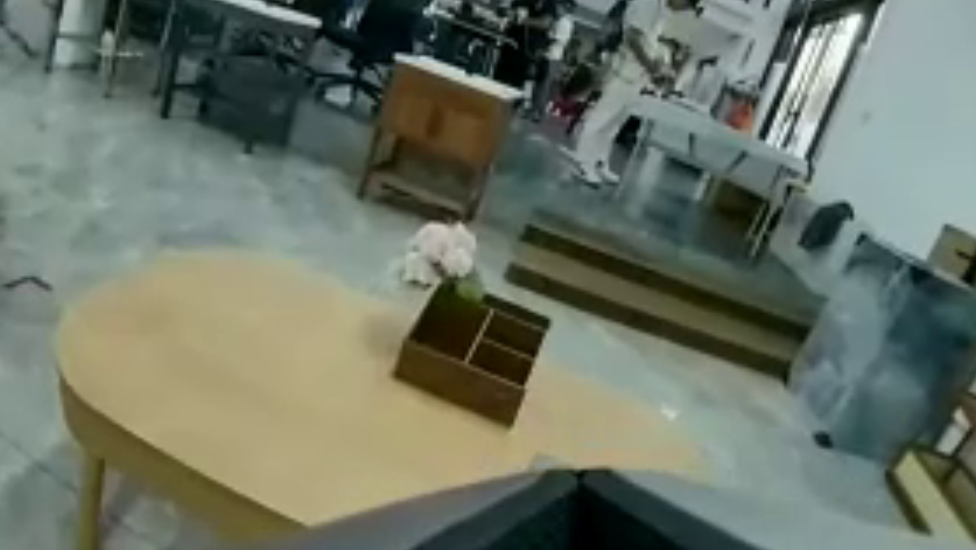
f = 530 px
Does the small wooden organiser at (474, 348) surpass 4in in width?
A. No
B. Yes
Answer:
B. Yes
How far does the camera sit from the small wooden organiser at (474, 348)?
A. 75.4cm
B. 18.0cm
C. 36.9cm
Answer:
A. 75.4cm
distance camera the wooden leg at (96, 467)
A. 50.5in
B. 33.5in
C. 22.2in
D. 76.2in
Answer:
C. 22.2in
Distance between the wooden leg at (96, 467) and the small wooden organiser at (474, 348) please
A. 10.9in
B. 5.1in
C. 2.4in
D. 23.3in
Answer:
D. 23.3in
